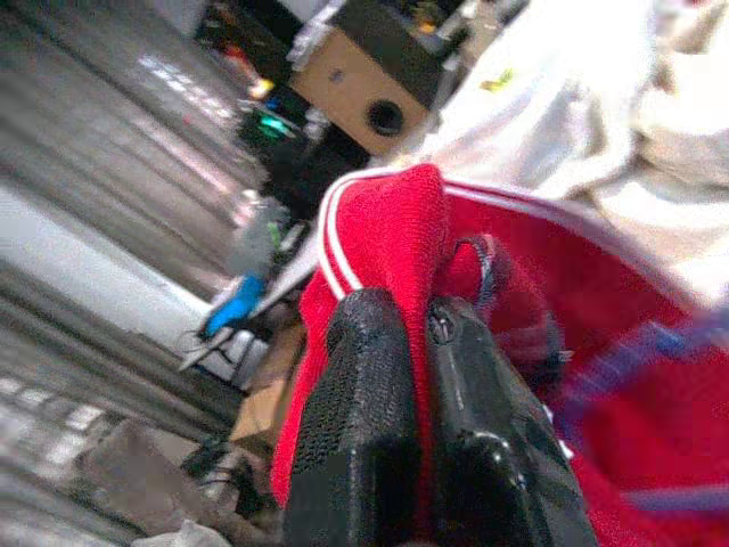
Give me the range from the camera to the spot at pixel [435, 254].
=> 9.3 cm
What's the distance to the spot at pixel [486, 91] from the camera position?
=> 41.5 cm
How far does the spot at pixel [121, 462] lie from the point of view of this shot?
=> 105.4 cm
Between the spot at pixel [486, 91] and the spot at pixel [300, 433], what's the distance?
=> 41.4 cm
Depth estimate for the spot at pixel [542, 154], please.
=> 37.4 cm
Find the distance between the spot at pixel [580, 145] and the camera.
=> 36.2 cm
